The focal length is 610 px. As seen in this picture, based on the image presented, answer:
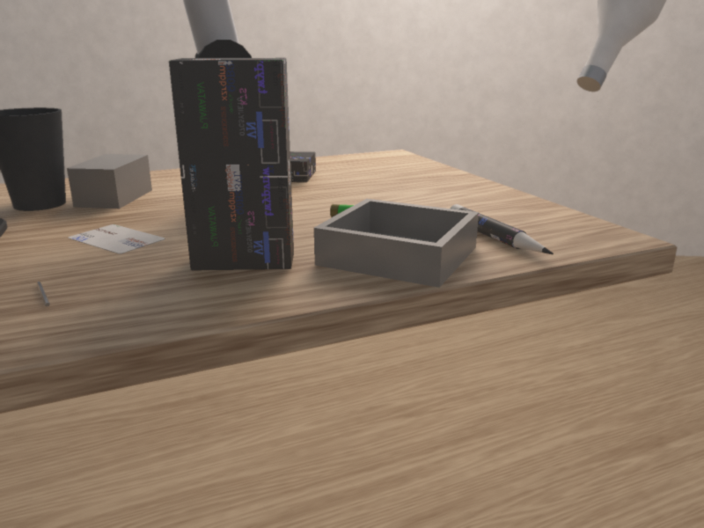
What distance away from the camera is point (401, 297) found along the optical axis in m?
0.475

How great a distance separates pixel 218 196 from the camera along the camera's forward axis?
1.651 feet

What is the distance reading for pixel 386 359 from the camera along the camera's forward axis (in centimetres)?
210.0

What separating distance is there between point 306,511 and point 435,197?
97.6 centimetres

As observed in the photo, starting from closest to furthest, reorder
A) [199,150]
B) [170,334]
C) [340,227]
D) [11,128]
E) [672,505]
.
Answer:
[170,334], [199,150], [340,227], [11,128], [672,505]

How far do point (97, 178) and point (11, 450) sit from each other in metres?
1.291

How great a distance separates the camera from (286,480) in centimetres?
153.3

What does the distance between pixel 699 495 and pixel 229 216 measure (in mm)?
1488

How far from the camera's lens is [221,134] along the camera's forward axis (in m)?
0.485

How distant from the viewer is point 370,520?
4.619 feet

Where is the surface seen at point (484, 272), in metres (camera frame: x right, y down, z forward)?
(0.114, 0.007, 0.521)

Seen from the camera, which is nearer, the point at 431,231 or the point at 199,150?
the point at 199,150

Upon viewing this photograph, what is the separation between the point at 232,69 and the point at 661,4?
56.3 cm

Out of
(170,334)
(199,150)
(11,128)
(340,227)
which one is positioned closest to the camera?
(170,334)

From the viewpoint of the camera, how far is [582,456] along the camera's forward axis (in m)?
1.619

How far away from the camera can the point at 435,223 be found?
1.917ft

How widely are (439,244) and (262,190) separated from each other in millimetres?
152

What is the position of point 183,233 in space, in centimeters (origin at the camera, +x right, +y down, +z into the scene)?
(-17.4, -3.1, 62.3)

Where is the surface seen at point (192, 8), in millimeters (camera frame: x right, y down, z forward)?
(-162, -259, 613)

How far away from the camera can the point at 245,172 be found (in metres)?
0.497

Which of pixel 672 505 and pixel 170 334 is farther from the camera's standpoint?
pixel 672 505

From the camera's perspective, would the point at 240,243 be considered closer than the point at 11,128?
Yes

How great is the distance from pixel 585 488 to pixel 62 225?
54.00 inches
